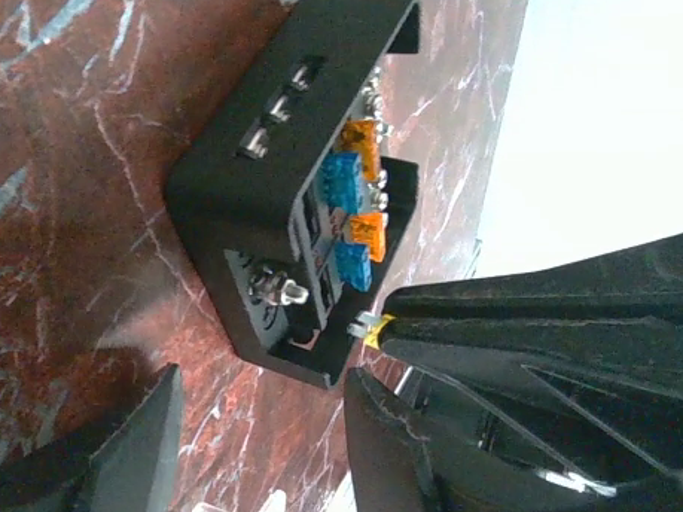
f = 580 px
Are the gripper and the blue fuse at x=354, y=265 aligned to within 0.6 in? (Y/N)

N

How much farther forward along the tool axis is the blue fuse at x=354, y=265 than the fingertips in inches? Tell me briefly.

1.6 in.

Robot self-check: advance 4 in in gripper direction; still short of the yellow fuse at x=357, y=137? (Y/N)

N

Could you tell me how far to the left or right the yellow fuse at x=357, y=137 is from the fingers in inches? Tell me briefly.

1.2 in to the right, approximately.

